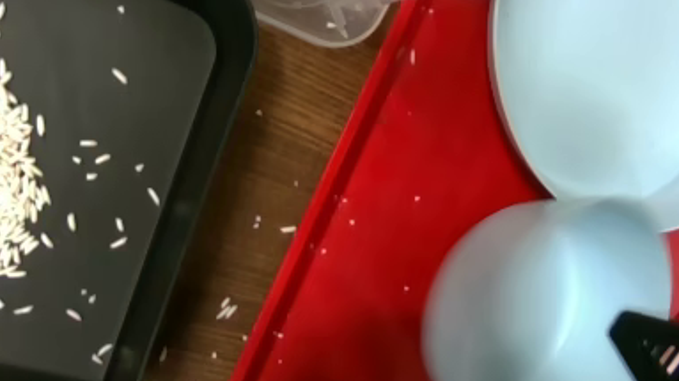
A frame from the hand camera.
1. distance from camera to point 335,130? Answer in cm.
24.5 cm
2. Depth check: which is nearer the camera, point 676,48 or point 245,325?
Point 245,325
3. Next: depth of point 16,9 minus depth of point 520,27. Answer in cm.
-5.0 cm
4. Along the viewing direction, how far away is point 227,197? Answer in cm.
23.6 cm
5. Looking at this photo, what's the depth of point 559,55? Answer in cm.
26.7 cm
